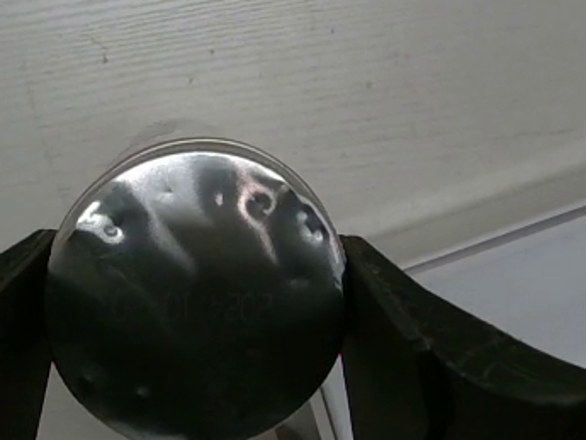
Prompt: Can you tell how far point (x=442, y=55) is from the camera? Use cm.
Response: 28.3 cm.

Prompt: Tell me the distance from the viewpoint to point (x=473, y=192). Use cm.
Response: 29.3 cm.

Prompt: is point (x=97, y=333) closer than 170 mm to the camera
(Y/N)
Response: Y.

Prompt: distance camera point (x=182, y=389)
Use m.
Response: 0.124 m.

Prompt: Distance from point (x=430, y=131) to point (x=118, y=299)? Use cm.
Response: 19.7 cm.

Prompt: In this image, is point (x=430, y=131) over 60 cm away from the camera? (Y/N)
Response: N.

